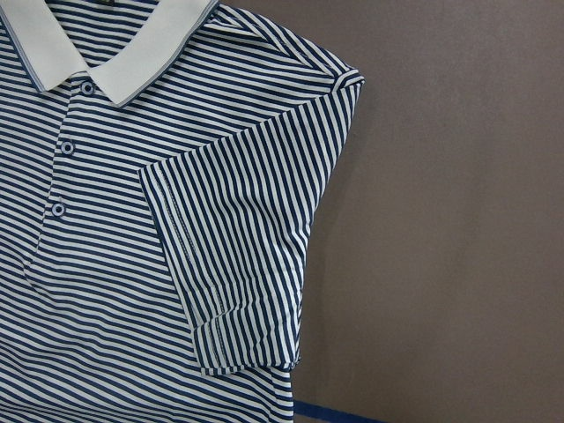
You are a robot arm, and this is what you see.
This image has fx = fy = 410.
Q: How far from the camera would you say the spot at pixel [218, 229] is?
A: 30.4 centimetres
Q: What's the z-distance of the spot at pixel [186, 157] from the camera?
A: 30.8 centimetres
Q: What's the z-distance of the spot at pixel [527, 374] from the camera?
A: 27.3 centimetres
Q: What's the distance from my viewpoint to the spot at pixel [279, 54]?
A: 30.4 centimetres
Q: I need to know if the spot at pixel [290, 33] is closer than 20 centimetres to the camera.
A: nope
Q: camera to the spot at pixel [54, 142] distance pls
A: 32.6 centimetres
Q: I'm wondering how far the spot at pixel [54, 142] is from the spot at pixel [290, 33].
A: 20.5 centimetres
